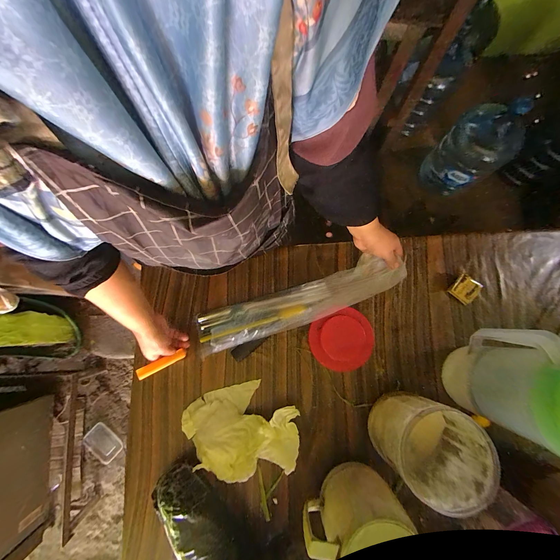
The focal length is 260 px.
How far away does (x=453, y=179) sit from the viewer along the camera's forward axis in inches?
47.89

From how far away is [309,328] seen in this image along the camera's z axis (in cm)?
57.9

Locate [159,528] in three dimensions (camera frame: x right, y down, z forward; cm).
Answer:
(-23.7, 48.8, 51.0)

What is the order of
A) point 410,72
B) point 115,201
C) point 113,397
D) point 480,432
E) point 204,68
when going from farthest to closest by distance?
point 113,397 → point 410,72 → point 480,432 → point 115,201 → point 204,68

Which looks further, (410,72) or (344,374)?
(410,72)

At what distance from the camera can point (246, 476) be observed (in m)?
0.501

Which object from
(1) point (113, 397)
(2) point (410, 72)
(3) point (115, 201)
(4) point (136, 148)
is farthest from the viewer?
(1) point (113, 397)

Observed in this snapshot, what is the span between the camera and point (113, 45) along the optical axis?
0.127m

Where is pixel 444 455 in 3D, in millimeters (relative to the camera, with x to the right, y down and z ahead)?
(316, 337, 498)

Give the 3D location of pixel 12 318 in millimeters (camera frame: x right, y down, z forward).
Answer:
(-934, 136, 905)

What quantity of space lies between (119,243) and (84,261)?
3.18 inches

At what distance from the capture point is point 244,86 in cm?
16.2

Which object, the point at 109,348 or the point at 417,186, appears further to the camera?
the point at 417,186

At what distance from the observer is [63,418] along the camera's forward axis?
1147 mm

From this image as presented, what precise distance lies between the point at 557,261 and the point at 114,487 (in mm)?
1889

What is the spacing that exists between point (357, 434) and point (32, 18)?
2.195 ft

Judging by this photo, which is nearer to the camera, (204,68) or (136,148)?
(204,68)

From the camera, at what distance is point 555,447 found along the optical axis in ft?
1.147

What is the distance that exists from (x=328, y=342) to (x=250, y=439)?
0.812 ft

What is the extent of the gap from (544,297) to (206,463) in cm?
81.4

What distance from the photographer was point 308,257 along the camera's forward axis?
2.069ft

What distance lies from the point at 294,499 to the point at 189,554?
0.657 ft

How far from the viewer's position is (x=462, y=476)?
444 mm
